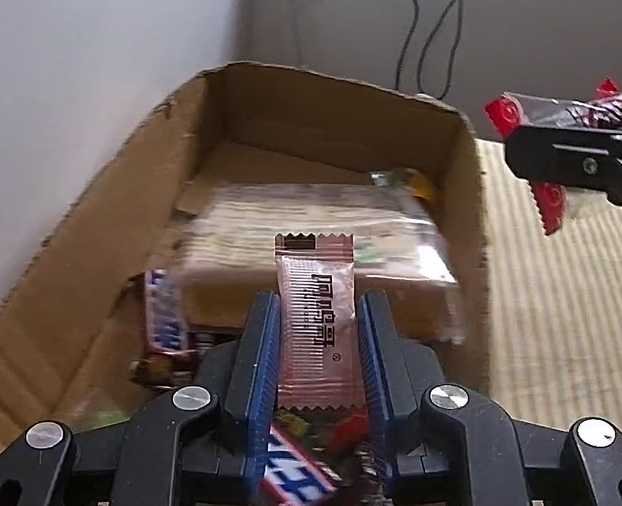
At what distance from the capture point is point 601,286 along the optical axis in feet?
0.919

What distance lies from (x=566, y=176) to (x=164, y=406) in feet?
0.428

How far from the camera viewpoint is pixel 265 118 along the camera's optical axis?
31.8 cm

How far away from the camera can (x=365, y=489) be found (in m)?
0.155

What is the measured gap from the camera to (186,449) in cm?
7.6

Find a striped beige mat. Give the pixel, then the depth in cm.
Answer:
(605, 351), 24.7 cm

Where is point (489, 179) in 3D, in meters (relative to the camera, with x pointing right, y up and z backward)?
(0.132, 0.051, -0.340)

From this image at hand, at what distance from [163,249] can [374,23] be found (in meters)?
0.508

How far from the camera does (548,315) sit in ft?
0.863

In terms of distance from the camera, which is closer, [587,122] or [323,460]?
[587,122]

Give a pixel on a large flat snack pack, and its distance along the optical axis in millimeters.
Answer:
[250, 251], 197 millimeters

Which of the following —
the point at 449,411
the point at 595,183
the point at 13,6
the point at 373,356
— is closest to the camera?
the point at 449,411

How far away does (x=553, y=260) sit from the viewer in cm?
29.2

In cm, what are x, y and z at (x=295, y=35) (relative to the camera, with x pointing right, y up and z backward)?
(-2.3, 30.9, -64.7)

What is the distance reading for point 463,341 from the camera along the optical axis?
0.185 m

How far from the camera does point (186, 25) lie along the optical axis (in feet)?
1.370

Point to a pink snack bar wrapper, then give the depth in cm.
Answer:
[315,315], 12.7 cm

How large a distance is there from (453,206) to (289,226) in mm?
105

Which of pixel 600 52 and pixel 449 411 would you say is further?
pixel 600 52

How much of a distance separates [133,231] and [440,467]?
0.674 ft

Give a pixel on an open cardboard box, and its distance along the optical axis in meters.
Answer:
[476,199], 0.232 meters
